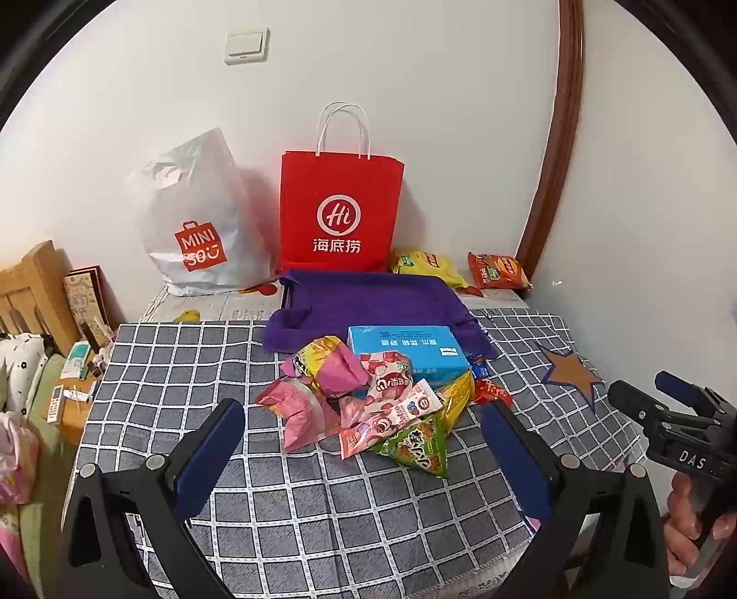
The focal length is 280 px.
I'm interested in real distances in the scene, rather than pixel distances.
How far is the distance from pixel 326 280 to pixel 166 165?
0.39 meters

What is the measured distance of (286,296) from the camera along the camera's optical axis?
0.51 m

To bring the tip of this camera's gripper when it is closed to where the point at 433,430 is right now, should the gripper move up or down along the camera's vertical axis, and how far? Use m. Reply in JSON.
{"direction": "down", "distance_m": 0.076}

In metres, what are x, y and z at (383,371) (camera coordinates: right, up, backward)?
(0.024, -0.058, -0.322)

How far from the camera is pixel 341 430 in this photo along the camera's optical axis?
12.57 inches

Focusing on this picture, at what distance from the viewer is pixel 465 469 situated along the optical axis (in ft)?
0.93

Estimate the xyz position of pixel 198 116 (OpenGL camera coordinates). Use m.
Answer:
(-0.344, 0.427, -0.400)

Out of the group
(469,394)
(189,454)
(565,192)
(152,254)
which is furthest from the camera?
(565,192)

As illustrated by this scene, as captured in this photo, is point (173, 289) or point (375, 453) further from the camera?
point (173, 289)

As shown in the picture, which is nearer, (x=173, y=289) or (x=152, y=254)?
(x=152, y=254)

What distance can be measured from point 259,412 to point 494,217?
2.425 feet

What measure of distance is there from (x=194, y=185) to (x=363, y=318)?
381 millimetres

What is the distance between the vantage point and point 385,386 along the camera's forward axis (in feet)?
1.04

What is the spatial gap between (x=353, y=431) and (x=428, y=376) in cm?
12.5

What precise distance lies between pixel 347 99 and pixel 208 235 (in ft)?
1.28

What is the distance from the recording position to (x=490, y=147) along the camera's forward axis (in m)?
0.56

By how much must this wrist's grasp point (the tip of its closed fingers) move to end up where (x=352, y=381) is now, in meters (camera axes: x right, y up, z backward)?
(-0.013, -0.035, -0.193)

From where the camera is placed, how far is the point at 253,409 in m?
0.32

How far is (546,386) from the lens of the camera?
1.330 ft

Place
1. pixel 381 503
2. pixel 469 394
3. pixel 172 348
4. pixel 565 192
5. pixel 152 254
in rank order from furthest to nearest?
pixel 565 192, pixel 152 254, pixel 172 348, pixel 469 394, pixel 381 503

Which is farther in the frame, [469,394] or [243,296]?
[243,296]

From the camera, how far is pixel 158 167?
1.052 feet

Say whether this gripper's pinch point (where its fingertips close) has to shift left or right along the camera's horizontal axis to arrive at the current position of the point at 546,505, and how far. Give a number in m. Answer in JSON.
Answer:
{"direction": "right", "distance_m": 0.049}

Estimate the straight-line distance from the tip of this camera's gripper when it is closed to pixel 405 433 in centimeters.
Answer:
17.8

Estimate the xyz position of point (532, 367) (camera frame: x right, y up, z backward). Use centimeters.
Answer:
(30.6, -8.6, -44.3)

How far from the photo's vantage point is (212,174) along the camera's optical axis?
0.37 meters

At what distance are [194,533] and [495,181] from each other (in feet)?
2.94
